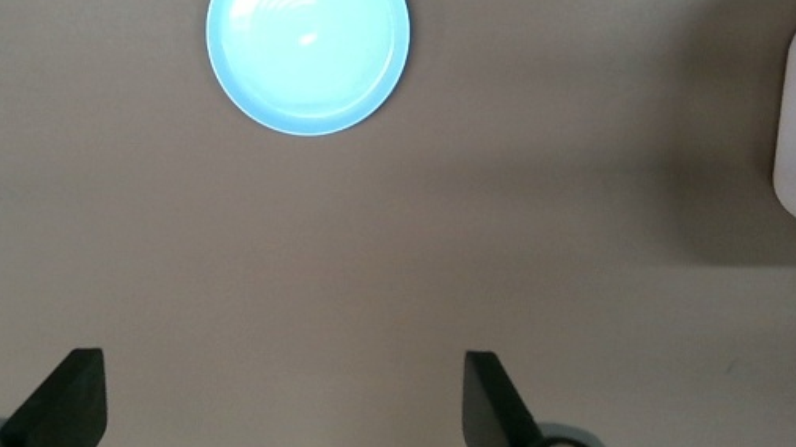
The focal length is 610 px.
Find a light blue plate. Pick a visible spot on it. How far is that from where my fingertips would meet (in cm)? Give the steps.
Where the fingertips would meet: at (283, 385), depth ≈ 16.4 cm
Light blue plate: at (308, 30), depth ≈ 56.5 cm
Ahead = object depth − fingertip depth = 56.5 − 16.4 = 40.1 cm
Right of the fingertips ≈ -0.2 cm
Down from the fingertips ≈ -17.8 cm
Total distance = √(ahead² + right² + down²) = √(40.1² + (-0.2)² + (-17.8)²) = 43.9 cm
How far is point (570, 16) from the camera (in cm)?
54.3
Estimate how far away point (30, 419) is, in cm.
11.6
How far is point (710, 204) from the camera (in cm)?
56.5
